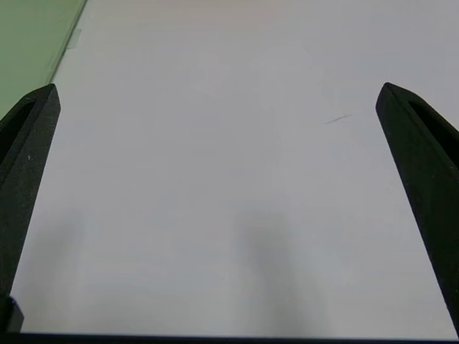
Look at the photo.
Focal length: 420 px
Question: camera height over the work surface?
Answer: 18.5 cm

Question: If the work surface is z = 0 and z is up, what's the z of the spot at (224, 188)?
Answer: 0.0 cm

